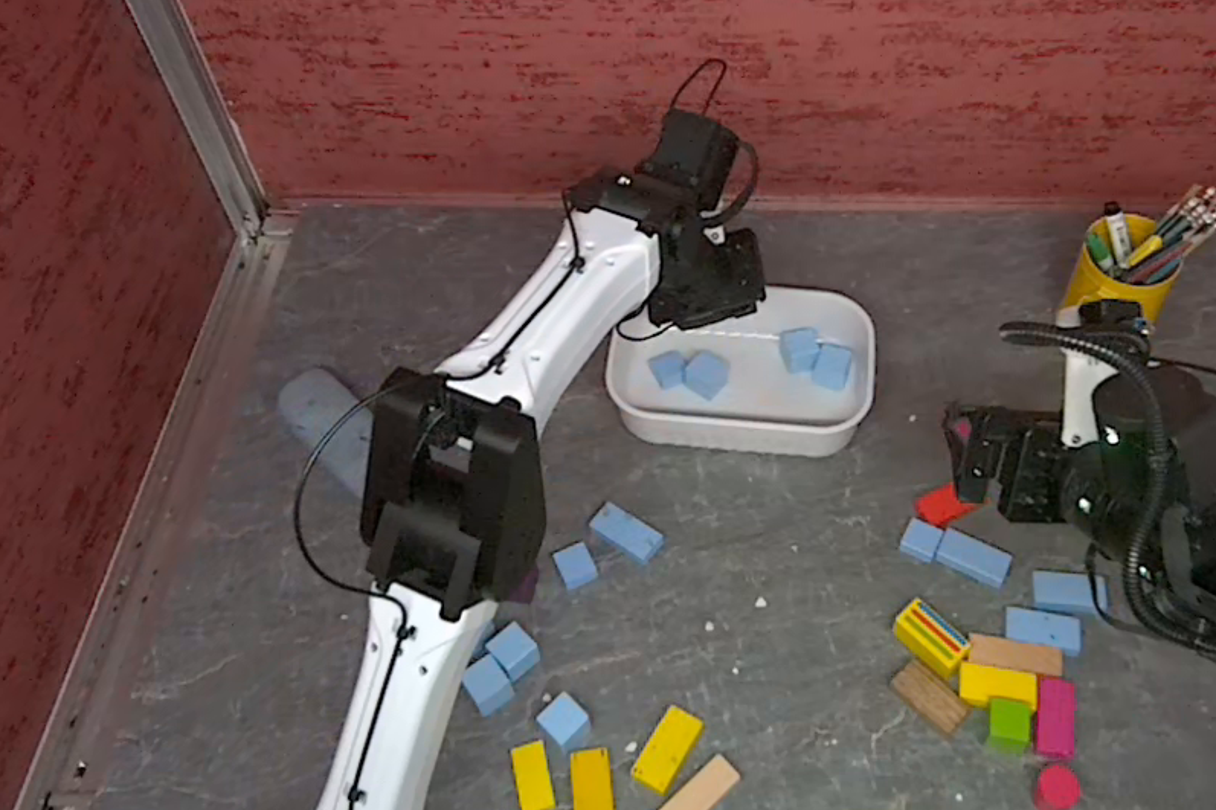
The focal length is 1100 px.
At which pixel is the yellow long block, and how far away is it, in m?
(665, 754), 0.850 m
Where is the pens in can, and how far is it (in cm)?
(1152, 255), 101.6 cm
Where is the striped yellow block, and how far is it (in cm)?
(923, 632), 89.9 cm
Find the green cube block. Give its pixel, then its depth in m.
(1009, 729), 0.846 m
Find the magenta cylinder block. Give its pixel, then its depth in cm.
(1056, 790), 82.8 cm
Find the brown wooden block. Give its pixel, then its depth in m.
(914, 681), 0.886 m
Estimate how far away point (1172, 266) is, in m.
1.027
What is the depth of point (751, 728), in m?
0.876
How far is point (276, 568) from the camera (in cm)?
96.1
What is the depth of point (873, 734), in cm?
87.1
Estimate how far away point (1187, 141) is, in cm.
119.3
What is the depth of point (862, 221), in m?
1.232
